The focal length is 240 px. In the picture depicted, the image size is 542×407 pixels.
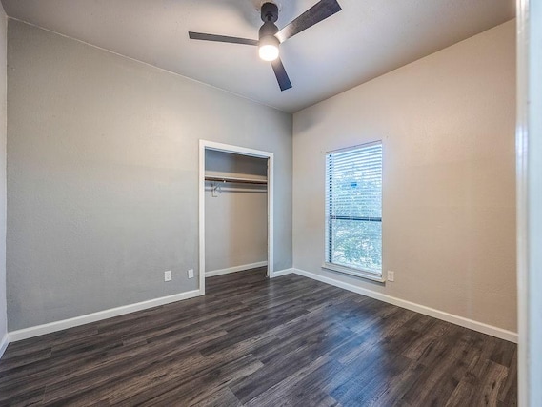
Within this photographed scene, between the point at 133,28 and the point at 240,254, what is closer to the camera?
the point at 133,28

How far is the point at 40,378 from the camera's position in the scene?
1660 mm

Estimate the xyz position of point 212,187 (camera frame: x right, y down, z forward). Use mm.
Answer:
(-986, -275, 4115)

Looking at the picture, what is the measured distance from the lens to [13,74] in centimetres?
208

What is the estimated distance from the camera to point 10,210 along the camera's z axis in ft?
6.76

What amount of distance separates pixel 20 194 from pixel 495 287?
4287 millimetres

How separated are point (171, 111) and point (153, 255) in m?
1.73

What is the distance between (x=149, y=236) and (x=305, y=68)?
2.64 m

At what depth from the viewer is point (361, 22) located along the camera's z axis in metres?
2.13

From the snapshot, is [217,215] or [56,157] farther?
[217,215]

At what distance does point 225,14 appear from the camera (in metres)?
2.04

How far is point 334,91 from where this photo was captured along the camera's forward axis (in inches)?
133

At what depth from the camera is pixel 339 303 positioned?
2.90 m

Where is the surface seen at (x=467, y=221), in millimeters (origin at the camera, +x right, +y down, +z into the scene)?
(1881, 173, 2369)

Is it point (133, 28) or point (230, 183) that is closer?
point (133, 28)

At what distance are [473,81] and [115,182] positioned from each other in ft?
12.1

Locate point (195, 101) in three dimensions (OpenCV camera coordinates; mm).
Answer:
(-974, -1316, 3137)

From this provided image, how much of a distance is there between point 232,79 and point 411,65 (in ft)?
6.79

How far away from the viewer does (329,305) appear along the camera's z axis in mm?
2844

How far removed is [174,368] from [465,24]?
368 cm

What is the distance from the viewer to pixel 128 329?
7.55 feet

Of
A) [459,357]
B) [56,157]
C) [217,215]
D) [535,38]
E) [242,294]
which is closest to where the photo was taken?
[535,38]

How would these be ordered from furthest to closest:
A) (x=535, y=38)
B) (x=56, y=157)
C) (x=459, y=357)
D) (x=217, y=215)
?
(x=217, y=215)
(x=56, y=157)
(x=459, y=357)
(x=535, y=38)
